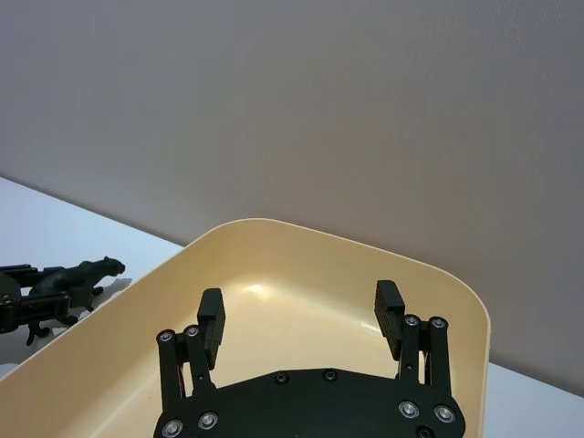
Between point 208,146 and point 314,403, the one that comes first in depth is point 314,403.
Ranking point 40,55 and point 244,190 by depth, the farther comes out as point 40,55.
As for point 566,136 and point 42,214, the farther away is point 42,214.
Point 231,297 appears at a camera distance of 14.6 in.
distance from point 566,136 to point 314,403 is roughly 8.2 in
